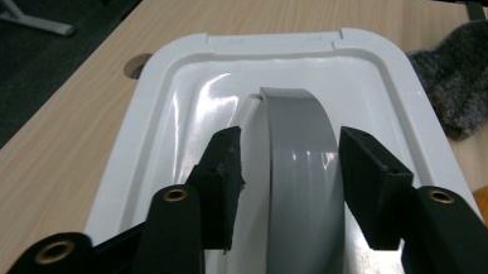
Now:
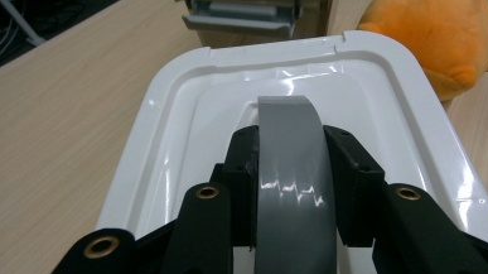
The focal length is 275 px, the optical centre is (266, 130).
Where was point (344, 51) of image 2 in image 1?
moved
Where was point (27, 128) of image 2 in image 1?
out of view
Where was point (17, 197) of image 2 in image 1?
out of view
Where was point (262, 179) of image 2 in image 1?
moved
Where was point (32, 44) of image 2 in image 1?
out of view
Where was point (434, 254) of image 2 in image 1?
on the gripper
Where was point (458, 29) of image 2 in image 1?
out of view
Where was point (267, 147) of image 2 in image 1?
moved
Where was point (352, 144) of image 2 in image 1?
on the gripper
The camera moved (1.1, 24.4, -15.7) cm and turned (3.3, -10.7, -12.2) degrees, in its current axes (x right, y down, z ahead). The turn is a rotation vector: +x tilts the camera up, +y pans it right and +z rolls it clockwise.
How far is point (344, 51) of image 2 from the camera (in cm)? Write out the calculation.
Same point in image 1: it moved, so can't triangulate
Depth by eye ≈ 22.1 cm
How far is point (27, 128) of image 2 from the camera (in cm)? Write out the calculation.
Same point in image 1: out of view, so can't triangulate
Depth by eye ≈ 31.3 cm
